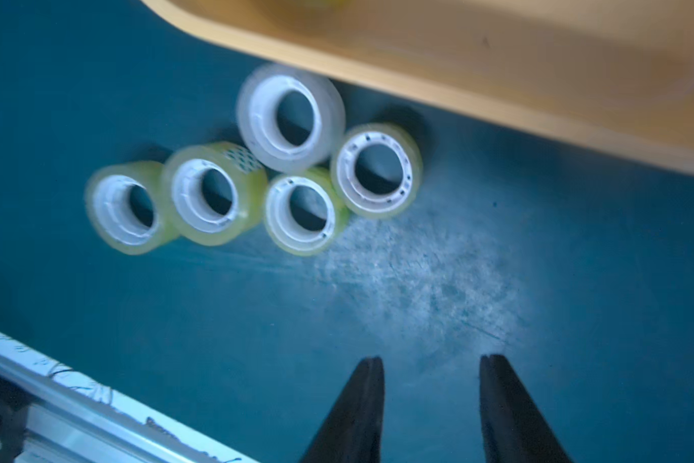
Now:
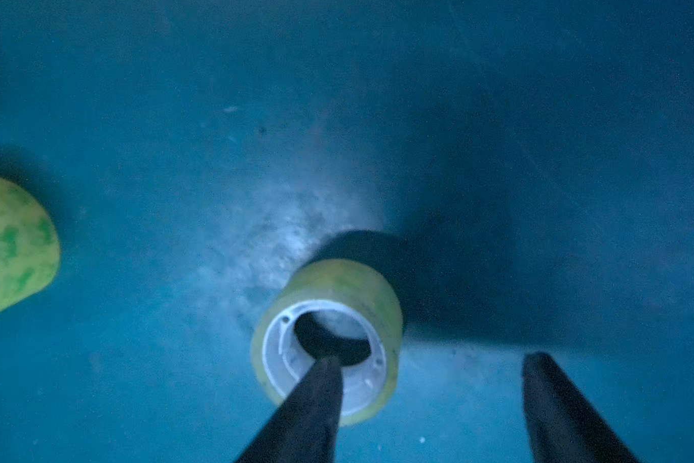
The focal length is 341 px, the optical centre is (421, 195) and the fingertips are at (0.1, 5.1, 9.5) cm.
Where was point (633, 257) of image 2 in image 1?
[674, 356]
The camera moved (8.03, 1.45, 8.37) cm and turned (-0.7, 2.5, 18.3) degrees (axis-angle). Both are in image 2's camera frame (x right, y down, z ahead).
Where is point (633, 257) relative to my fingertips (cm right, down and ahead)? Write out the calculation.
Match in image 1: (674, 356)
Lens distortion: small, but non-square pixels can throw off triangulation
Depth ≈ 10.8 cm
Right of the camera ≈ 6.7 cm
Down from the camera ≈ 1.8 cm
Offset = (right, down, depth) - fingertips = (6.7, 1.8, 10.8) - (0.1, 5.1, 9.5) = (6.6, -3.3, 1.3) cm
Between the fingers? no
